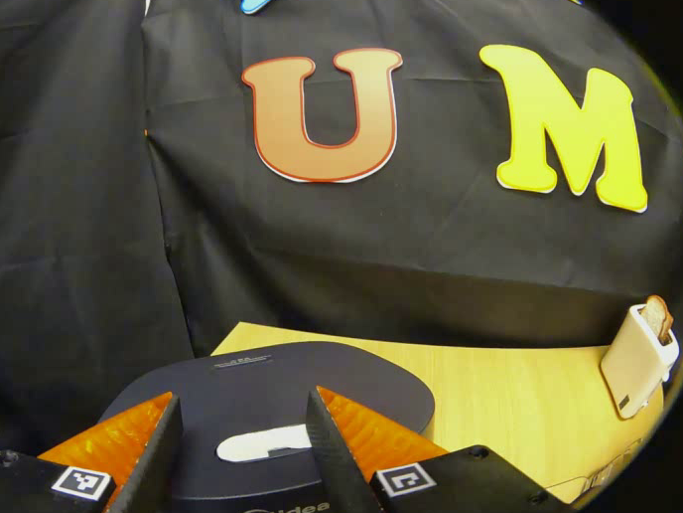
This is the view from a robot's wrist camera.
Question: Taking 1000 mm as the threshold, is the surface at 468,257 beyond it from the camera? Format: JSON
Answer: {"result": false}

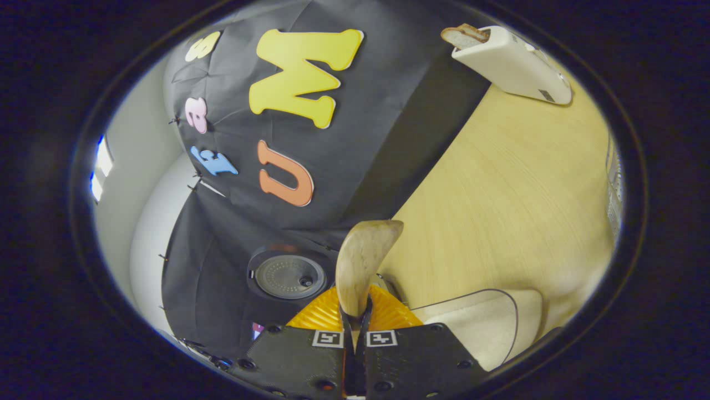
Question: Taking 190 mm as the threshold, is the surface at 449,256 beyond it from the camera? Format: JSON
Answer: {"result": true}

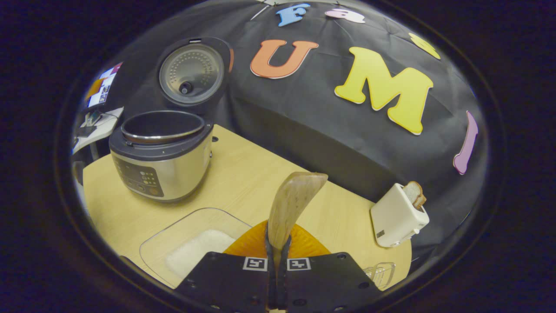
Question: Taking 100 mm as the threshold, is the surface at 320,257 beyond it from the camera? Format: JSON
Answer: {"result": false}

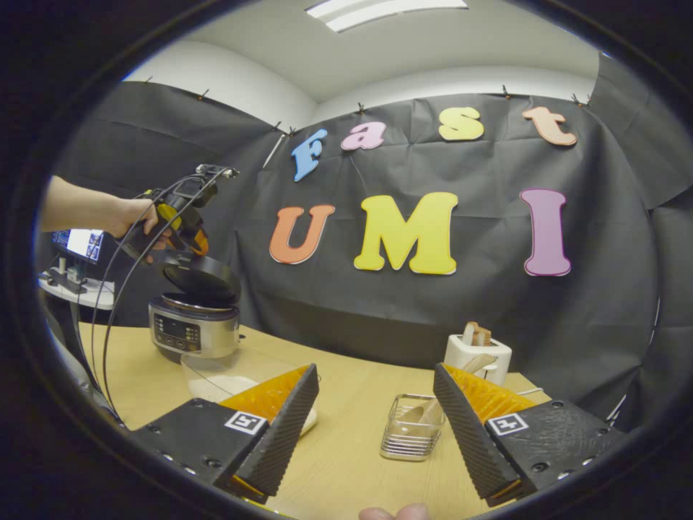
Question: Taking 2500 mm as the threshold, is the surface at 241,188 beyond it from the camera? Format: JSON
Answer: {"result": false}

